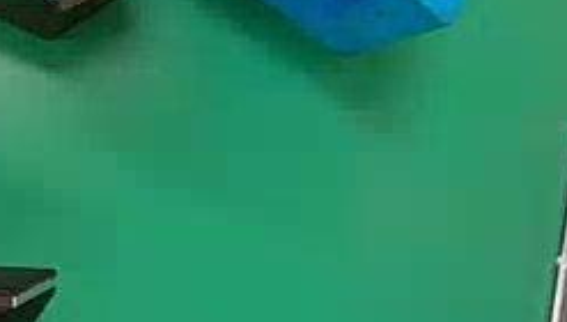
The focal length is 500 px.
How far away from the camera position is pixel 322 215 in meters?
0.360

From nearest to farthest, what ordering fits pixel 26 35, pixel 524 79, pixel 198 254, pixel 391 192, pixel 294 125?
pixel 26 35
pixel 198 254
pixel 294 125
pixel 391 192
pixel 524 79

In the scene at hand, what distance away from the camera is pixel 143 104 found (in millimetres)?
288

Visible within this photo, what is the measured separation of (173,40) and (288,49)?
3.38 inches

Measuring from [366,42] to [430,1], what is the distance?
60mm

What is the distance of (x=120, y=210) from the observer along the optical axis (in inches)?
10.97

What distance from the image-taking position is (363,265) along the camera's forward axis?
0.381 m

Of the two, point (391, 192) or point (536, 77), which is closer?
point (391, 192)

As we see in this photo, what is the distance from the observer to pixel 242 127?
32.5 centimetres

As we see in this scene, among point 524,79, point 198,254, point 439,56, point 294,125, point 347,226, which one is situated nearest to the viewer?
point 198,254

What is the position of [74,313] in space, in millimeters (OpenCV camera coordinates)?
(-111, 81, 264)

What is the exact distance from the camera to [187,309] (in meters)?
0.299

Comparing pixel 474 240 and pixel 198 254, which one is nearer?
pixel 198 254

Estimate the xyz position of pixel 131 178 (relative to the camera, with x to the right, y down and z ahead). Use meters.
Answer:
(-0.087, 0.010, 0.283)

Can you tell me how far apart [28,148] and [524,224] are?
0.457 metres

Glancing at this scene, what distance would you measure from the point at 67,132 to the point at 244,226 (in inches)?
4.84

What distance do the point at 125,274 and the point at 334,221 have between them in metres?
0.154

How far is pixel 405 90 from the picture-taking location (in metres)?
0.413

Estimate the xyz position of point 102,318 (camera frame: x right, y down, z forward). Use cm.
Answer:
(-9.9, 8.6, 27.2)

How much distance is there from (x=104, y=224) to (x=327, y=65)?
0.632 feet

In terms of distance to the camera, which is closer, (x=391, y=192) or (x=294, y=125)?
(x=294, y=125)

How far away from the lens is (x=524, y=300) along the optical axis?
500mm

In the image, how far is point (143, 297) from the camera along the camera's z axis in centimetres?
28.5
